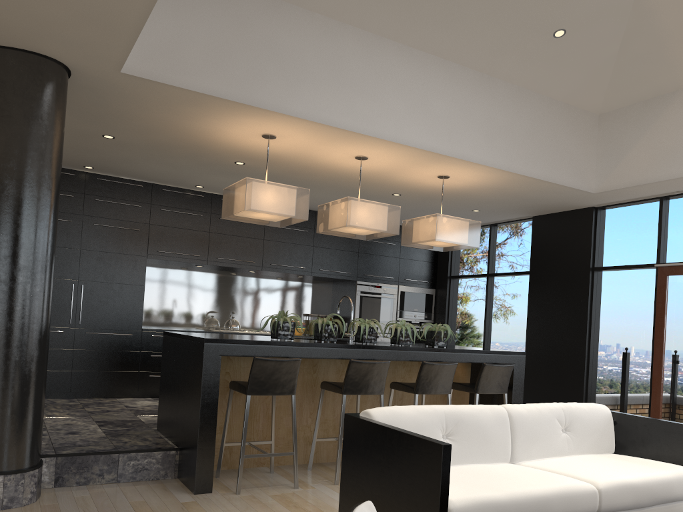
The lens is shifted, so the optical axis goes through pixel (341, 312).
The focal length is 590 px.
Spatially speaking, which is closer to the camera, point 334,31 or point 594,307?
point 334,31

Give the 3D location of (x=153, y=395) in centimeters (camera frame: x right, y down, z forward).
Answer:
(-220, 97, 691)

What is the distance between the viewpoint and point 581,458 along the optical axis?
359 cm

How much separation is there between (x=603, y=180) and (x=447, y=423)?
13.1 ft

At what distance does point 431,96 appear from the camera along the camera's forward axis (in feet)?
16.4

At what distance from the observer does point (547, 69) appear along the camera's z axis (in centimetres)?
532

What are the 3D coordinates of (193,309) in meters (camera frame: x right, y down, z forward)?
(-1.96, -0.05, 7.82)

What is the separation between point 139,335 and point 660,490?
18.0 feet

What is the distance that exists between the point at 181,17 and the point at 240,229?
3.60 m

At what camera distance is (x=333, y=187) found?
6.55m

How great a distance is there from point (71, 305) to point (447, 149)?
430 cm

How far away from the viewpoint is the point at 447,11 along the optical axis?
4537 millimetres

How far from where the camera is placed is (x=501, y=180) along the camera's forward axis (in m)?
5.80

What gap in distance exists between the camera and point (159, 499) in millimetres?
3871

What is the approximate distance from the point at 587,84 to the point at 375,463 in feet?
14.8

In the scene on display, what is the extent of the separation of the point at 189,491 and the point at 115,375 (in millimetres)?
3047

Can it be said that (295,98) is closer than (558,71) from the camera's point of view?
Yes

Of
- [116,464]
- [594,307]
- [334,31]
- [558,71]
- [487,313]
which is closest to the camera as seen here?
[116,464]

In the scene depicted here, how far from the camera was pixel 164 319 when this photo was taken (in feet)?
25.0

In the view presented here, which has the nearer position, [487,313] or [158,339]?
[158,339]

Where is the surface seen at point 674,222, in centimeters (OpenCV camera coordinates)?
(337, -91, 596)

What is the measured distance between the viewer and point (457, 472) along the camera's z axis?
9.91 ft

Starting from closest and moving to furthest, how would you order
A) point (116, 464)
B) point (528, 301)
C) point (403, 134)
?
point (116, 464) < point (403, 134) < point (528, 301)
